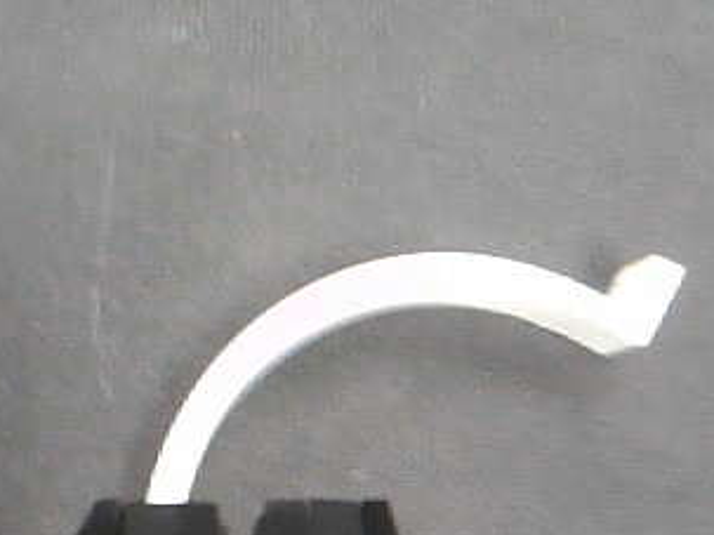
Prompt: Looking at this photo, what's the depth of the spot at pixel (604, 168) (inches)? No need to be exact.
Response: Around 13 in.

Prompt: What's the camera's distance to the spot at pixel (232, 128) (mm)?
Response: The depth is 313 mm.

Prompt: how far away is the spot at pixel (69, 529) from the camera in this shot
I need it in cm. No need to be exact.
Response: I'd say 27 cm.

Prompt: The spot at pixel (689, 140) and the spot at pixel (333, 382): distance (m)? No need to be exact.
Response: Just about 0.13 m.

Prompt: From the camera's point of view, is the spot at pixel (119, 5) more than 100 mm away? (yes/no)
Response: yes

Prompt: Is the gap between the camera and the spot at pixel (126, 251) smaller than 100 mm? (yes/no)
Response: no

